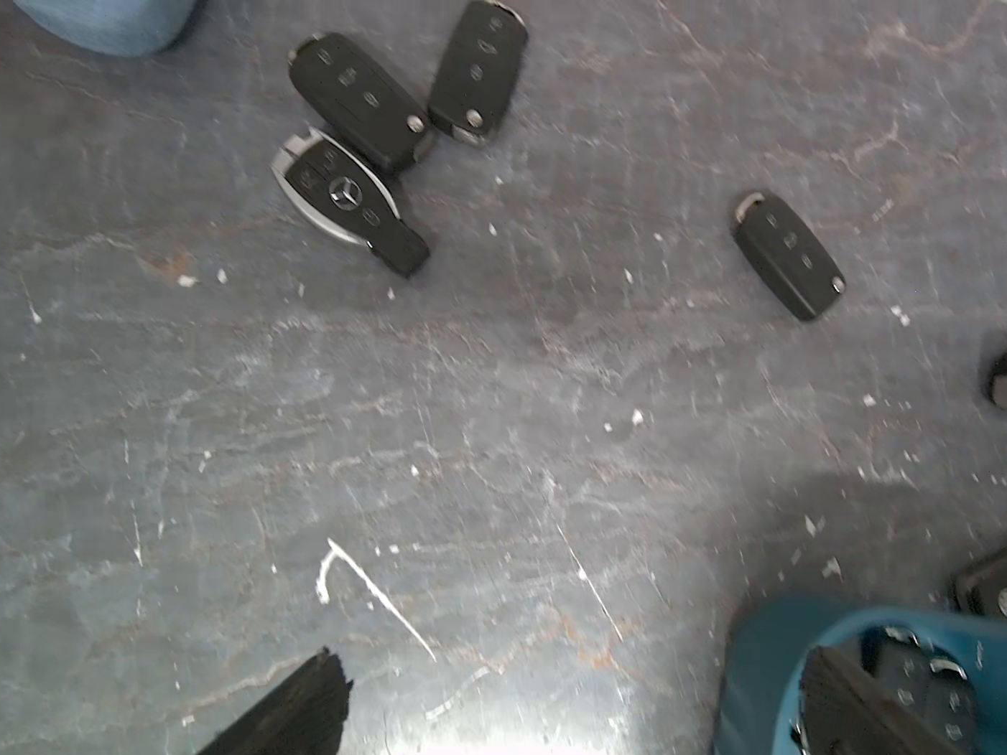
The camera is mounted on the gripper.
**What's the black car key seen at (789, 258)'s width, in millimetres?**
35

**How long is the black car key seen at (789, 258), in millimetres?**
70

